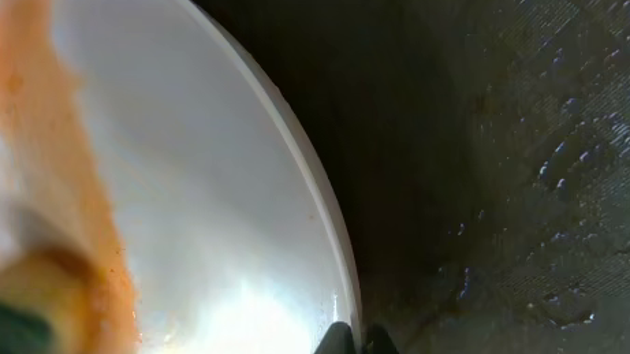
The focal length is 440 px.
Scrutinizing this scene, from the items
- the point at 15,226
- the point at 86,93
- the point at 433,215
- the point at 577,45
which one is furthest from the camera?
the point at 15,226

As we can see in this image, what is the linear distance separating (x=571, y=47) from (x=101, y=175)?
0.119 meters

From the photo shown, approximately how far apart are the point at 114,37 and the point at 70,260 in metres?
0.072

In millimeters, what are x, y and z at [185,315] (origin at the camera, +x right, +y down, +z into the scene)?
(-36, 39, 127)

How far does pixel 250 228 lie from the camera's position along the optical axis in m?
0.109

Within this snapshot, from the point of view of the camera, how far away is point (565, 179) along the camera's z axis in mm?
80

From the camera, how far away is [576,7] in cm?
7.2

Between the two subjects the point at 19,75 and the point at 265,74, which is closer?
the point at 265,74

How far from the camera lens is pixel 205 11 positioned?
103 mm

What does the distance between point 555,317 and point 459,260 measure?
2.2 cm

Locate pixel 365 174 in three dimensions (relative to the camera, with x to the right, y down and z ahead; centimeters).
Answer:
(1.1, -0.1, 9.9)

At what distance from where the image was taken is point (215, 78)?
103mm

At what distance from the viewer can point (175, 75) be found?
10.7cm

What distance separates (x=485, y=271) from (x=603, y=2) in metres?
0.055

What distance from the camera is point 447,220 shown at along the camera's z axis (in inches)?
3.65

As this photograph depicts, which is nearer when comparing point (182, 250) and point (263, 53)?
point (263, 53)

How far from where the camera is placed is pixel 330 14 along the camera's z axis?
94mm

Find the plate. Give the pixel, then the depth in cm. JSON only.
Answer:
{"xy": [198, 213], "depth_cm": 11.5}
